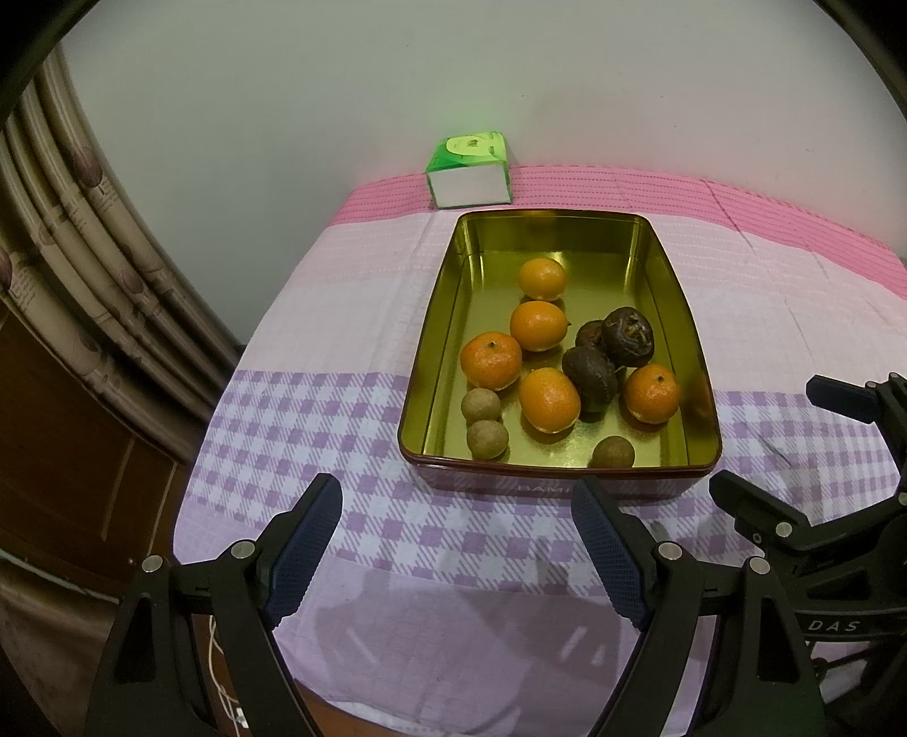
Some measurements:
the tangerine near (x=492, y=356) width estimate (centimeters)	4.0
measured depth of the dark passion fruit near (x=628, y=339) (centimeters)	19.2
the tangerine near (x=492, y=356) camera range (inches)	8.6
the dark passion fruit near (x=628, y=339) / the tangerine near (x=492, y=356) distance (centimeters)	8.6
